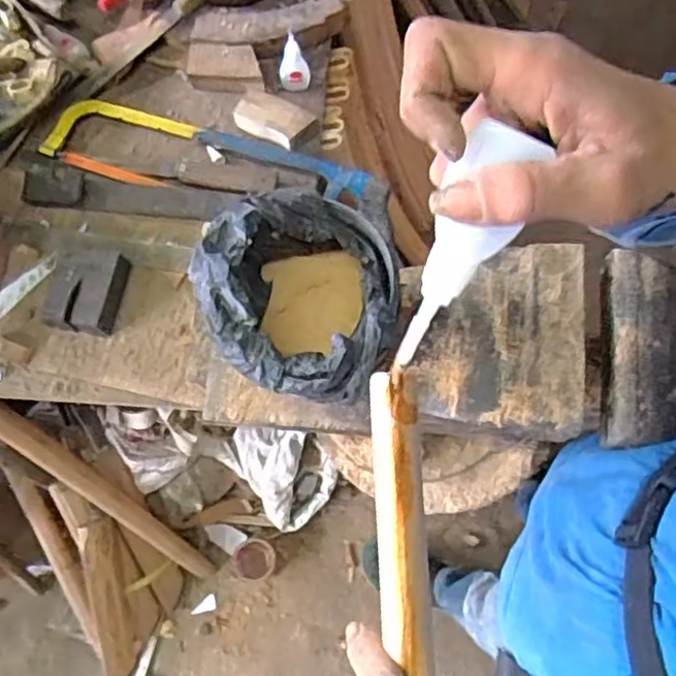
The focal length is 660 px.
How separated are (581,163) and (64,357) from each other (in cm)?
64.8

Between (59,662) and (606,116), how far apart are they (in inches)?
57.96

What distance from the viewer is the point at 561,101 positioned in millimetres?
217

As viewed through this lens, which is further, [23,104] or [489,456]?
[23,104]

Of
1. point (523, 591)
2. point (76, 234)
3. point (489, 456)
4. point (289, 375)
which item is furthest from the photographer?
point (76, 234)

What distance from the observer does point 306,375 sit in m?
0.421

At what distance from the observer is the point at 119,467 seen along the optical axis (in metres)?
1.162

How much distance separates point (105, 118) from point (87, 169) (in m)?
0.071

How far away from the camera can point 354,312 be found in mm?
511

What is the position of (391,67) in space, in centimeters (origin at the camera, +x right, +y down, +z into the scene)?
(9.3, -46.6, 115.5)

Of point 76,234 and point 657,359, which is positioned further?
point 76,234

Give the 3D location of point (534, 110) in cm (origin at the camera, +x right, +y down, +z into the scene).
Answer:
(6.6, -7.6, 22.3)

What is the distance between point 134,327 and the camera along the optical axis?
739 millimetres

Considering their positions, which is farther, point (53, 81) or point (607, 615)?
point (53, 81)

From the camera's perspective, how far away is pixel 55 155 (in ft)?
2.616

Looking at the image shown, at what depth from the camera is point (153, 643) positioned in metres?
1.306

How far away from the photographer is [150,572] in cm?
127.7

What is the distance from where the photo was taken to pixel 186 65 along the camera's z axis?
2.721 ft

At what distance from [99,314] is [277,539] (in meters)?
0.796

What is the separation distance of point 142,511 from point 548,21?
5.151ft

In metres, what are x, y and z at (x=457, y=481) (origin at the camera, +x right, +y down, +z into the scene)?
(0.123, 0.148, 0.667)

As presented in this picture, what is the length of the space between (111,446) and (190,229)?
0.542 metres

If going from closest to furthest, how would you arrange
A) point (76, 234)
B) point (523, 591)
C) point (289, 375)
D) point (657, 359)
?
point (289, 375)
point (657, 359)
point (523, 591)
point (76, 234)
